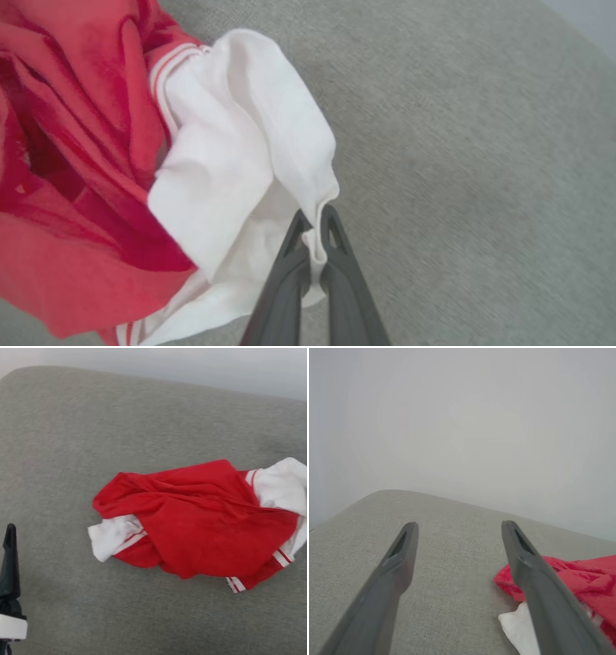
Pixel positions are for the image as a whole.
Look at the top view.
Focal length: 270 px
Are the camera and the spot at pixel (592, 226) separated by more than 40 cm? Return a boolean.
false
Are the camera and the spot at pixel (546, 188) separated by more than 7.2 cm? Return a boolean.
true
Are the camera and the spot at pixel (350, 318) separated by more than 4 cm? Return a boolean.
true
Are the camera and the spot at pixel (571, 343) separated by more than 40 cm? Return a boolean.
false
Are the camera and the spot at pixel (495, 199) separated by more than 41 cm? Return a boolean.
false
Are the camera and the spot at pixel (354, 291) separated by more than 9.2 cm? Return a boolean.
false
